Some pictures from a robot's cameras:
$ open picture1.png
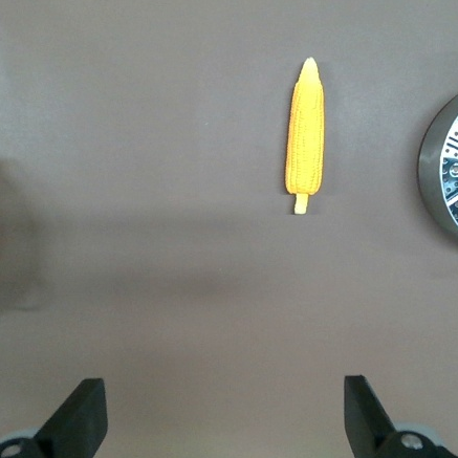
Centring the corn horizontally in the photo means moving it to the left.
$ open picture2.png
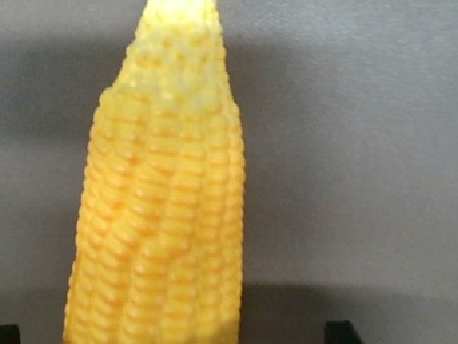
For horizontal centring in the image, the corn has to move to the right.
